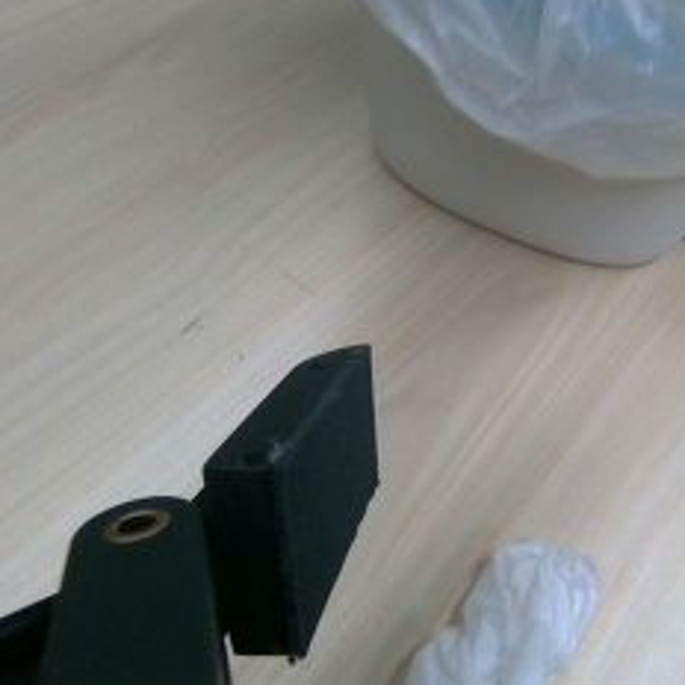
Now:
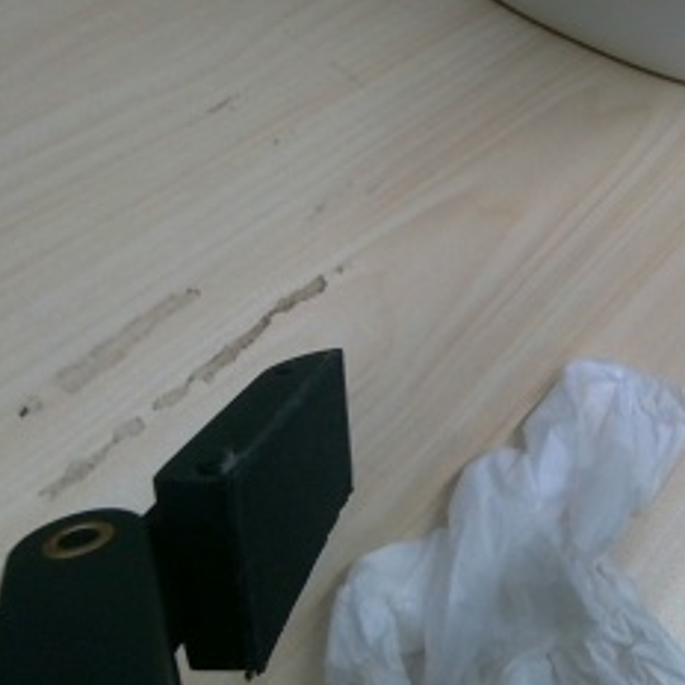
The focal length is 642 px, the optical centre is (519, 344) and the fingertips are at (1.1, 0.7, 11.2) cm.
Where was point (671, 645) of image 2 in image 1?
out of view
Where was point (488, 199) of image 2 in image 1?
[425, 393]
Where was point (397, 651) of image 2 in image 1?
out of view
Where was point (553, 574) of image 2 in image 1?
out of view
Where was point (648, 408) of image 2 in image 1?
[564, 576]
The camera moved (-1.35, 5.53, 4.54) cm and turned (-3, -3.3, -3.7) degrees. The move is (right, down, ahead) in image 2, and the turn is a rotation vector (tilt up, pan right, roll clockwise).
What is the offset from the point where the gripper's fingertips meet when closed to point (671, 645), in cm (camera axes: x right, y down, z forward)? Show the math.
Same point in image 1: out of view, so can't triangulate
Estimated depth ≈ 15.6 cm
Right of the camera = (x − centre x) × depth / focal length = (671 − 519) × 15.6 / 642 = 3.7 cm
Down from the camera = (y − centre y) × depth / focal length = (645 − 344) × 15.6 / 642 = 7.3 cm
From the fingertips = (right, down, depth) − fingertips = (3.7, 7.3, 15.6) − (1.1, 0.7, 11.2) = (2.6, 6.6, 4.4) cm
Between the fingers? no
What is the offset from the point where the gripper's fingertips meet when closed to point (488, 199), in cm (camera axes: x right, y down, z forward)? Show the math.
Same point in image 1: (425, 393)
Lens distortion: small
Corrected for the turn = (425, 393) rotated by (3, 3.3, 3.7) degrees = (461, 354)
Shift in y = 354 − 199 = 155 px
Pixels from centre = 354 − 344 = 10 px
Depth = (focal length × move down − pixels from centre × move ahead) / shift = (642 × 5.53 − 10 × 4.54) / 155 = (3550.26 − 45.4) / 155 = 3504.86 / 155 = 22.6 cm
Right of the camera = (x − centre x) × depth / focal length = (488 − 519) × 22.6 / 642 = -1.1 cm
Down from the camera = (y − centre y) × depth / focal length = (199 − 344) × 22.6 / 642 = -5.1 cm
From the fingertips = (right, down, depth) − fingertips = (-1.1, -5.1, 22.6) − (1.1, 0.7, 11.2) = (-2.2, -5.8, 11.4) cm
Between the fingers? no
